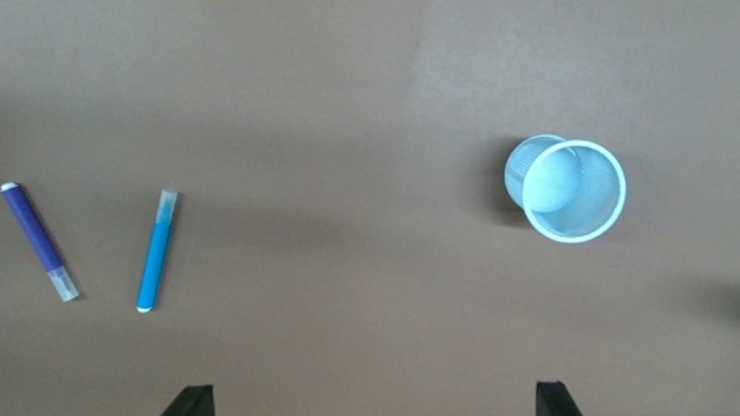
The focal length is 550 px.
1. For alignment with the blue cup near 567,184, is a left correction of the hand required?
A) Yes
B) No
B)
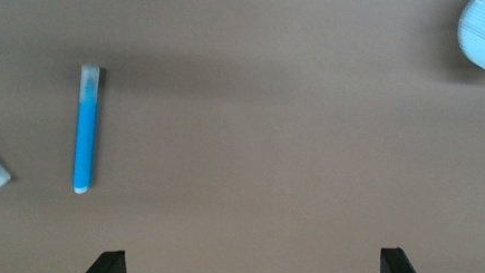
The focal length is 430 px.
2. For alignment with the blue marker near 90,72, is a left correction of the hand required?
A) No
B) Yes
B)
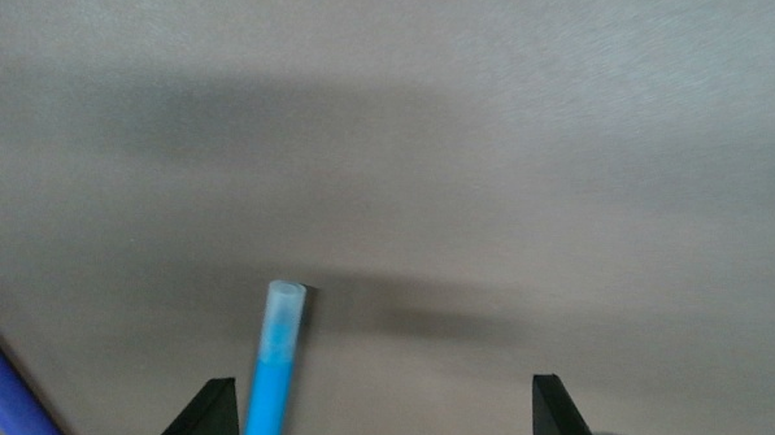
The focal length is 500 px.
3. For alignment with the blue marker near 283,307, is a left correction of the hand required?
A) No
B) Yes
B)
